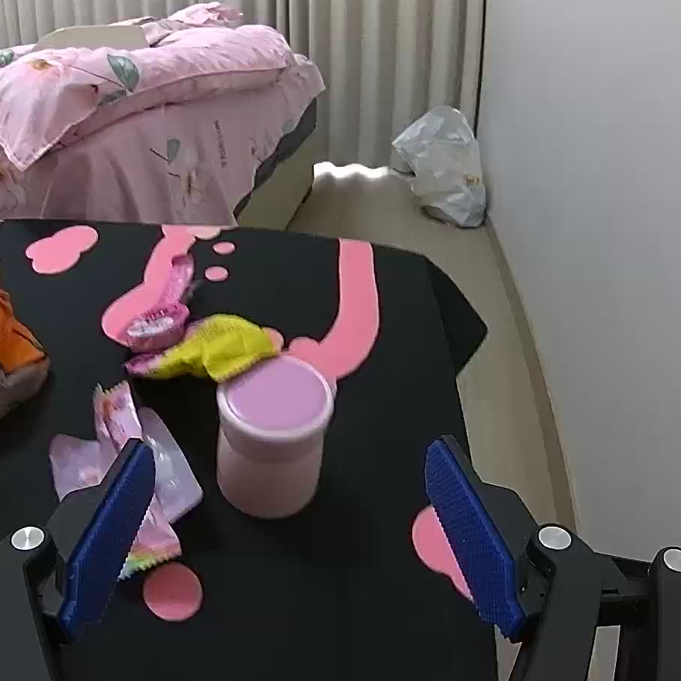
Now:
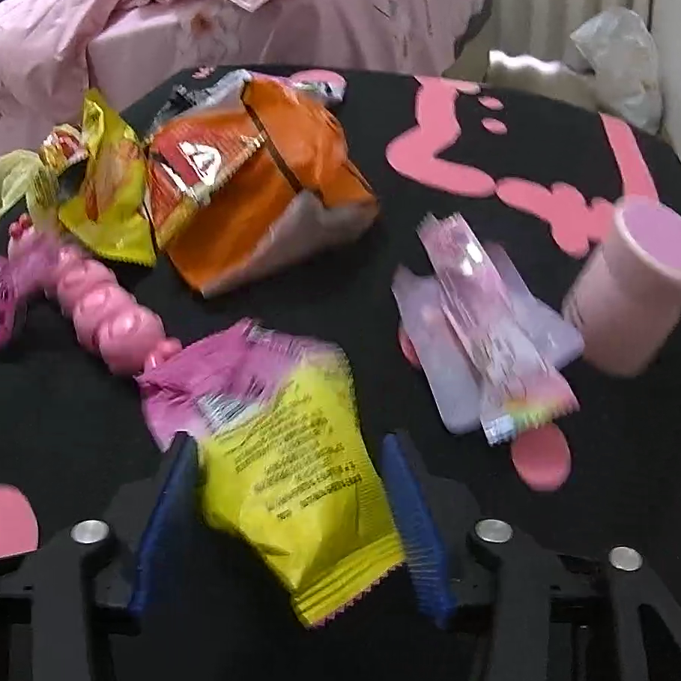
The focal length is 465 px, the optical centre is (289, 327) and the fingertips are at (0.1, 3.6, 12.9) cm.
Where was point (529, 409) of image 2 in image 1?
[137, 554]
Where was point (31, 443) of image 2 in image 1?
out of view
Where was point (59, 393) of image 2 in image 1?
out of view
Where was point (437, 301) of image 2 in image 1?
[98, 462]
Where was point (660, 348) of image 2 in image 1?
[315, 489]
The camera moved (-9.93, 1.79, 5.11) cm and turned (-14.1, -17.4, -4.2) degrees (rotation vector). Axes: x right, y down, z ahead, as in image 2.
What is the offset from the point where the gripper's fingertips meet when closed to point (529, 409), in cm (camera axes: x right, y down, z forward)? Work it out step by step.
In image 1: (137, 554)
Lens distortion: too large to triangulate
Depth by eye ≈ 15.3 cm
Right of the camera ≈ 8.8 cm
Down from the camera ≈ 3.0 cm
From the fingertips = (right, down, depth) − fingertips = (8.8, 3.0, 15.3) − (0.1, 3.6, 12.9) = (8.7, -0.6, 2.4) cm
Between the fingers? no
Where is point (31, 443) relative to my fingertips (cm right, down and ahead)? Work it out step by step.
In image 1: out of view, so can't triangulate
Depth by eye ≈ 18.5 cm
Right of the camera ≈ -11.9 cm
Down from the camera ≈ 5.3 cm
From the fingertips = (right, down, depth) − fingertips = (-11.9, 5.3, 18.5) − (0.1, 3.6, 12.9) = (-12.0, 1.7, 5.6) cm
Between the fingers? no
